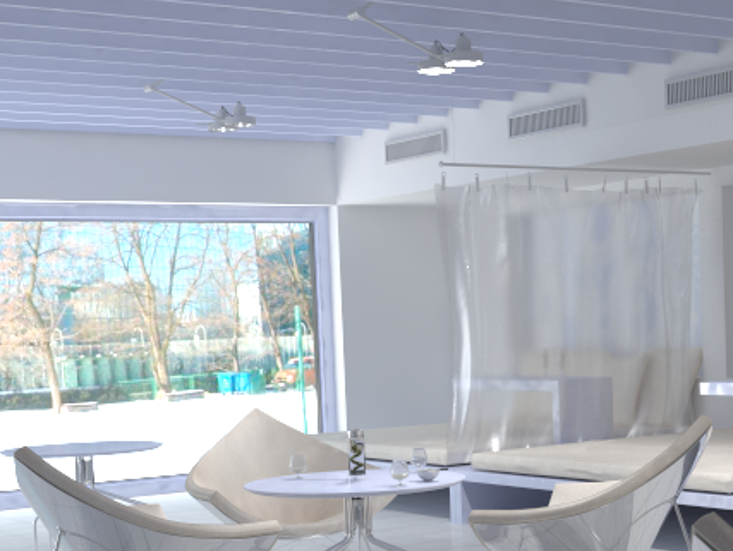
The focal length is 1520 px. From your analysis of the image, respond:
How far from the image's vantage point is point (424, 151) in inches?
404

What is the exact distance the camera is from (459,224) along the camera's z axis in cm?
838

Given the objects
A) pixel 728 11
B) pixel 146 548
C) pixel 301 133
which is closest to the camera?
pixel 146 548

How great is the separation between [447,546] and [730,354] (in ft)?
9.11

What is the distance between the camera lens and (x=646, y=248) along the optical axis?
910 centimetres

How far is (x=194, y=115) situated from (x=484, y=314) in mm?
2556

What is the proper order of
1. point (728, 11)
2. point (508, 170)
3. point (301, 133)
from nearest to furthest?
point (728, 11)
point (508, 170)
point (301, 133)

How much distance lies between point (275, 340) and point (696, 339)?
14.1ft

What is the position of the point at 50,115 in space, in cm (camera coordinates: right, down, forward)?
(-196, -98, 974)

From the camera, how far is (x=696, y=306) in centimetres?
981

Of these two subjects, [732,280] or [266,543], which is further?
[732,280]

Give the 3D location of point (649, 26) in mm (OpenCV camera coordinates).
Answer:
(1341, -1170, 7278)

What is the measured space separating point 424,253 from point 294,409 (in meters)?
2.17

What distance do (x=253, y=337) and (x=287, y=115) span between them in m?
3.40

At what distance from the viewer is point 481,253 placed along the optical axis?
27.8ft

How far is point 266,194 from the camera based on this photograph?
1096 cm

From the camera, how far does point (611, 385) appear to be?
8.91 meters

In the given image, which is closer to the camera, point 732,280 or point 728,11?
point 728,11

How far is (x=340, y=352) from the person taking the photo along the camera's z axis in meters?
11.3

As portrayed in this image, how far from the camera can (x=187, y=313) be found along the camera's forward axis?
12537mm

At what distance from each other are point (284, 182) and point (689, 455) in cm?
632

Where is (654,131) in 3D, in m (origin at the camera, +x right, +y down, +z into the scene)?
(1.59, -0.79, 8.41)
